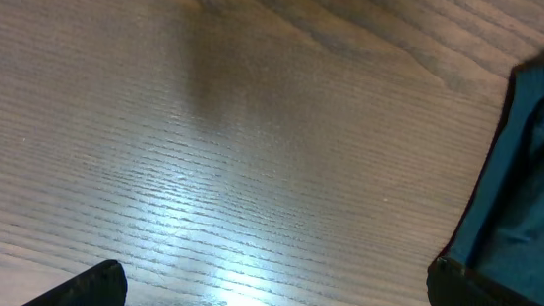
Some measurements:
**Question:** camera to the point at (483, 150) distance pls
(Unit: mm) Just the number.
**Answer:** 224

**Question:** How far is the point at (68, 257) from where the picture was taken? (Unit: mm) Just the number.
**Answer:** 206

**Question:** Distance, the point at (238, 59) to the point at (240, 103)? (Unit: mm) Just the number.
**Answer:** 26

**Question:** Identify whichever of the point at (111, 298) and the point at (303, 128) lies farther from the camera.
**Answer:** point at (303, 128)

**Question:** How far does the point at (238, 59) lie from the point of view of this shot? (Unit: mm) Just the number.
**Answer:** 194

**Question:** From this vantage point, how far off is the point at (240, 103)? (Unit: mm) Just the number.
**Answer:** 200

